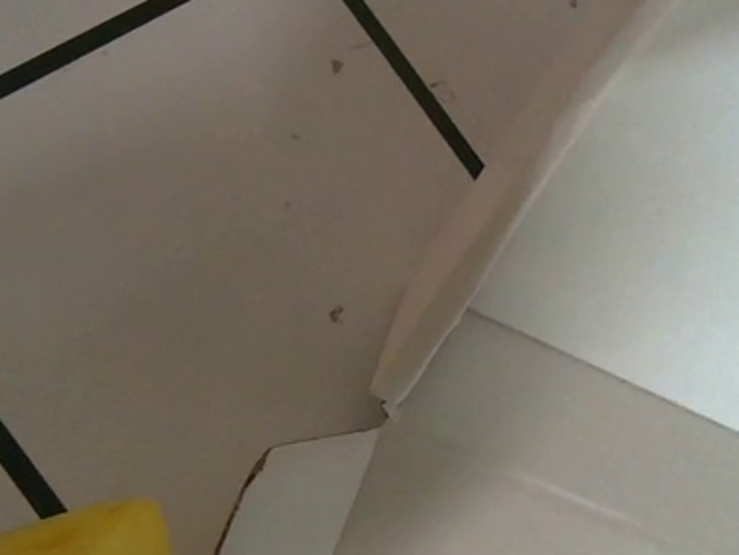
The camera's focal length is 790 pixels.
<question>What depth would a depth sensor at the camera report for point x=16, y=532? Use metres.</question>
<answer>roughly 0.086 m</answer>
<question>How far back from the lens is point x=571, y=183? Use metres.</question>
<answer>roughly 0.165 m</answer>
<question>How far does point x=387, y=454 lie from the point of view of this shot? Use metres.</question>
<answer>roughly 0.149 m</answer>
<question>depth from camera for point x=135, y=429
Use metres.</question>
<answer>roughly 0.142 m</answer>
